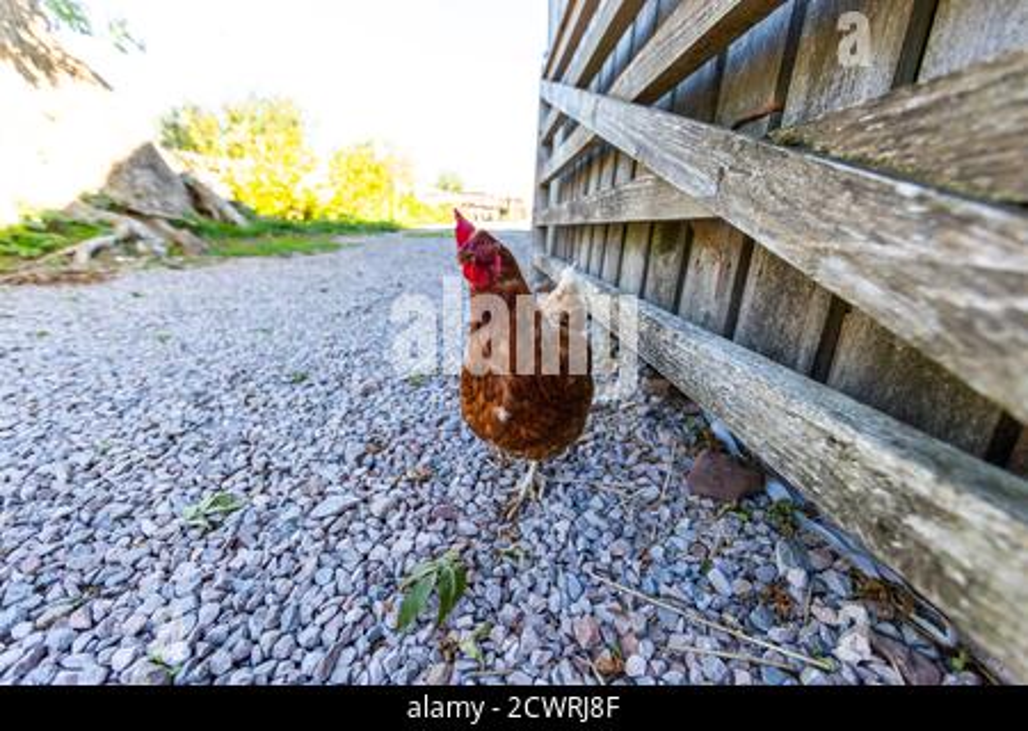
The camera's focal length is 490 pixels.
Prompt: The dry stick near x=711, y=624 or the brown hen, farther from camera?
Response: The brown hen is the farther one.

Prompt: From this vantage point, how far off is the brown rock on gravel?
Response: About 25.3 inches.

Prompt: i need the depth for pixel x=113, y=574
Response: It's 21.9 inches away.

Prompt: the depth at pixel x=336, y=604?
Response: That's 21.0 inches.

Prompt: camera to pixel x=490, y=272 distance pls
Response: That's 26.2 inches.

